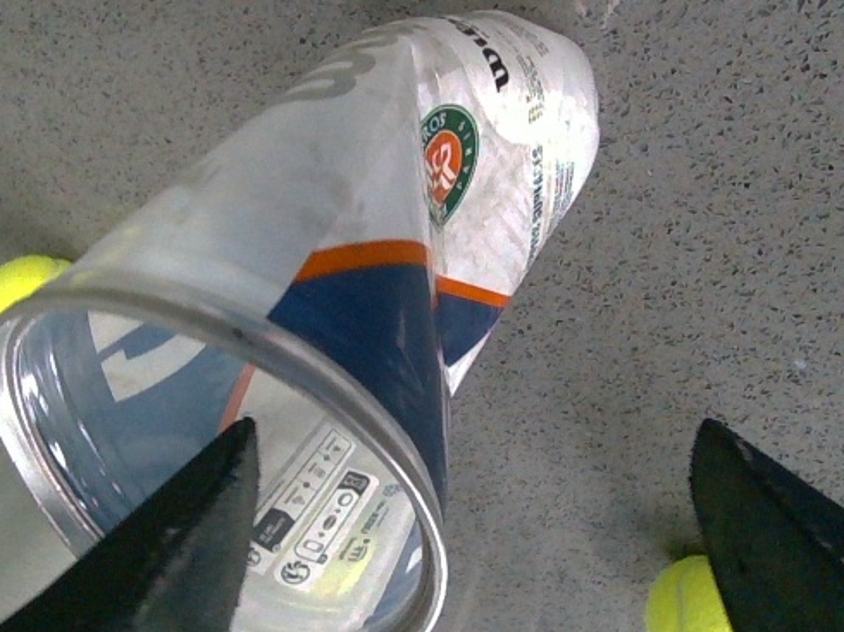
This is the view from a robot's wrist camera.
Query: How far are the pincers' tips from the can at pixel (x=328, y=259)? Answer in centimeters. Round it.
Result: 3 cm
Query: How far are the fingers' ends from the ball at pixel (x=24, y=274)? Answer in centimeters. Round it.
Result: 35 cm
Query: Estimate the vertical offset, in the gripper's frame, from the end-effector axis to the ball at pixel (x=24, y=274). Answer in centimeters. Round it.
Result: 10 cm down
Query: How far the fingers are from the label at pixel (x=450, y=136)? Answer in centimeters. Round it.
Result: 8 cm
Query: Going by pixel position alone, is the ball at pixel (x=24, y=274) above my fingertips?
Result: yes
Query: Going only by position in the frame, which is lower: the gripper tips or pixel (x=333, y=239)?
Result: the gripper tips
